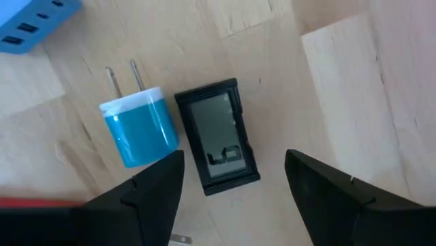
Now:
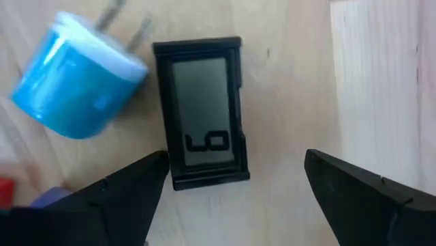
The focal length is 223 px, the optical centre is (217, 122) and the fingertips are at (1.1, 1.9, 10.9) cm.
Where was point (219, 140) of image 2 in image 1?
[232, 153]
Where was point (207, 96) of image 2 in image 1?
[219, 122]
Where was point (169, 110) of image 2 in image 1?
[193, 138]
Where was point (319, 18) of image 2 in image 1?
[295, 49]
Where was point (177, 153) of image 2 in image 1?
[203, 168]
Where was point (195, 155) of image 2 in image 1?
[216, 167]
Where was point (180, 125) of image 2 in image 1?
[202, 147]
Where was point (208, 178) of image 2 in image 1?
[229, 183]
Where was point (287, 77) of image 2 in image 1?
[277, 97]
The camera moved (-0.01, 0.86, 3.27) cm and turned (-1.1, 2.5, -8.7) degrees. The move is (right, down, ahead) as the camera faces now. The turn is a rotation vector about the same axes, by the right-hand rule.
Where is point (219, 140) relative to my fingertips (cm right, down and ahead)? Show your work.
Match in image 1: (232, 153)
Lens distortion: small
Without the rotation = (232, 153) rotated by (1.1, -2.5, 8.7) degrees = (218, 150)
Disparity in y = 150 - 140 = 10 px
Pixels from centre = 150 - 122 = 28 px
Depth = (focal length * move down - pixels from centre * move ahead) / disparity = (223 * 0.86 - 28 * 3.27) / 10 = (191.78 - 91.56) / 10 = 100.22 / 10 = 10.0 cm
Right of the camera = (x - centre x) * depth / focal length = (219 - 217) * 10.0 / 223 = 0.1 cm
Down from the camera = (y - centre y) * depth / focal length = (140 - 122) * 10.0 / 223 = 0.8 cm
Offset = (right, down, depth) - fingertips = (0.1, 0.8, 10.0) - (1.1, 1.9, 10.9) = (-1.0, -1.1, -0.9) cm
Between the fingers? maybe
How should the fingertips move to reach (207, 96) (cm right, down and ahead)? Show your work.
Match in image 1: (219, 122)
Lens distortion: small
Without the rotation = (219, 122) rotated by (1.1, -2.5, 8.7) degrees = (210, 117)
Disparity in y = 117 - 96 = 21 px
Pixels from centre = 117 - 122 = -5 px
Depth = (focal length * move down - pixels from centre * move ahead) / disparity = (223 * 0.86 - (-5) * 3.27) / 21 = (191.78 - (-16.35)) / 21 = 208.13 / 21 = 9.9 cm
Right of the camera = (x - centre x) * depth / focal length = (207 - 217) * 9.9 / 223 = -0.4 cm
Down from the camera = (y - centre y) * depth / focal length = (96 - 122) * 9.9 / 223 = -1.2 cm
Offset = (right, down, depth) - fingertips = (-0.4, -1.2, 9.9) - (1.1, 1.9, 10.9) = (-1.5, -3.1, -1.0) cm
Between the fingers? no
